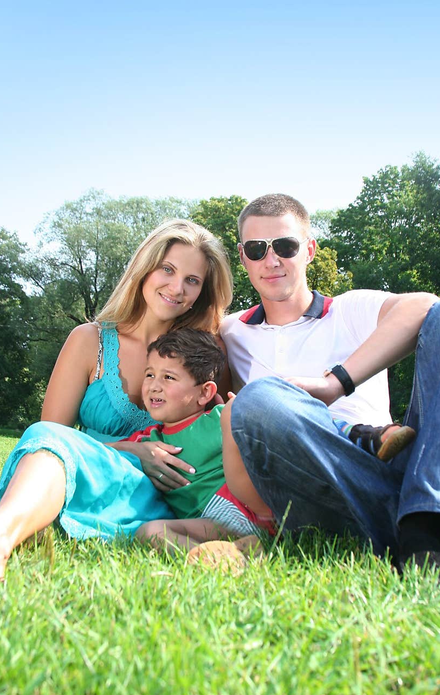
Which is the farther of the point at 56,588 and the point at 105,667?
the point at 56,588

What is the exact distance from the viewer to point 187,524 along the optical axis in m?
3.12

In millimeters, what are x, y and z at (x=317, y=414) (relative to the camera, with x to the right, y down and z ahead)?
(407, 280, 2718)

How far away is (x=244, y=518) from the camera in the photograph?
10.2 ft

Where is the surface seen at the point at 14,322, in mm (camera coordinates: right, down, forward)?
(-11923, -1447, 38172)

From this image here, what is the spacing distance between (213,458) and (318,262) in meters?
26.4

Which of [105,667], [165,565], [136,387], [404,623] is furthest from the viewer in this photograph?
[136,387]

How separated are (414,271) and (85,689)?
27899mm

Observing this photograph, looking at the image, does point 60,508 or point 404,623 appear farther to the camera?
point 60,508

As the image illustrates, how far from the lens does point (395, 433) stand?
8.37 feet

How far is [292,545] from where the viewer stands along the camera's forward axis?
276 cm

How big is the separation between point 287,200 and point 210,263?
669 mm

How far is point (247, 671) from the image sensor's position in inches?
58.2

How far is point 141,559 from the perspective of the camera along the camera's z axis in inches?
95.4

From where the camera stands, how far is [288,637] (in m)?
1.74

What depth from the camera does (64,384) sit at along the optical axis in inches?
161

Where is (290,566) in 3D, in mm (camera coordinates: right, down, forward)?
(266, 830, 2467)

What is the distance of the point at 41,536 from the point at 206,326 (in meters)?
2.14

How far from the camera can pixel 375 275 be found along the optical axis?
91.6 feet

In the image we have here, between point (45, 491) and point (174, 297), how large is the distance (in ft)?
6.16

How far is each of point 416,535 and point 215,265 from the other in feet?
8.52

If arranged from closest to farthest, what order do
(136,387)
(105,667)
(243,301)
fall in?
(105,667)
(136,387)
(243,301)

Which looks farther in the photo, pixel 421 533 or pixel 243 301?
pixel 243 301
